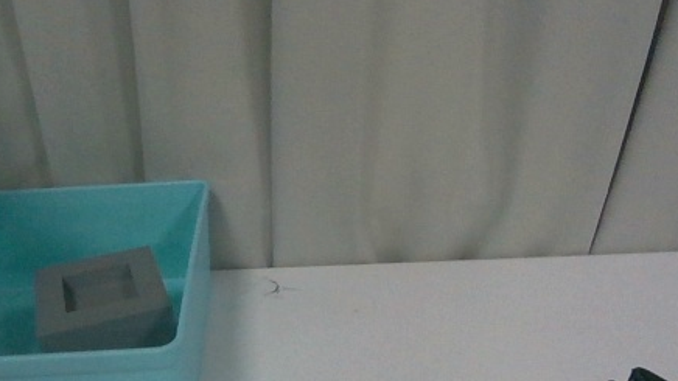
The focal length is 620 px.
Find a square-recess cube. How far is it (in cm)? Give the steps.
Location: (106, 302)
Endpoints: (35, 307), (167, 295)
Size in the image = √((167 - 35)² + (307 - 295)²) = 133 px
Actual size ≈ 9.1 cm
Depth = focal length · actual size / size in the image = 620 · 9.1 / 133 = 42.4 cm
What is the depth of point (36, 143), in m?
0.549
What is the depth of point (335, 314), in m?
0.548
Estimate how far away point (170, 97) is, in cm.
51.2
